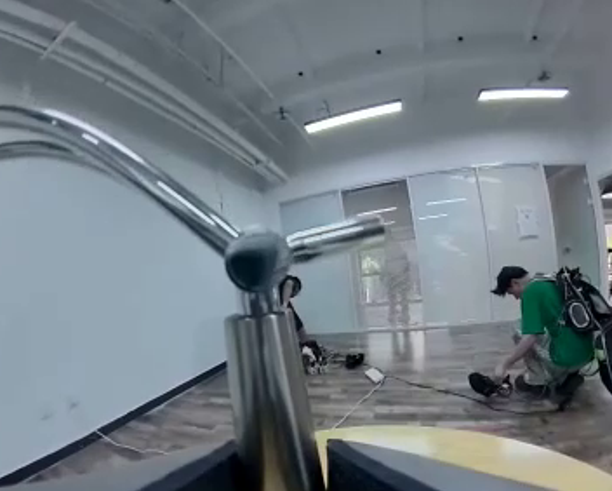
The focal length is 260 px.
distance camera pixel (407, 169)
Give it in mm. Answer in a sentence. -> From the viewpoint of this photo, pixel (407, 169) is 4402 millimeters away.
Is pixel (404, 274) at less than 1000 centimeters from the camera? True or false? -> True
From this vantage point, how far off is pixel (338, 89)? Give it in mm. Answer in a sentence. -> Seen from the camera, pixel (338, 89) lies at a depth of 3844 millimeters.
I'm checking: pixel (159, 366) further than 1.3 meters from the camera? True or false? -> True
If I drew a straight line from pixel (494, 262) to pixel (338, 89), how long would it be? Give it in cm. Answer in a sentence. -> The vector from pixel (494, 262) to pixel (338, 89) has a length of 348.1 centimeters.
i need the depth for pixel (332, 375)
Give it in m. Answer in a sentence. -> From the lens, pixel (332, 375) is about 2.327 meters away.
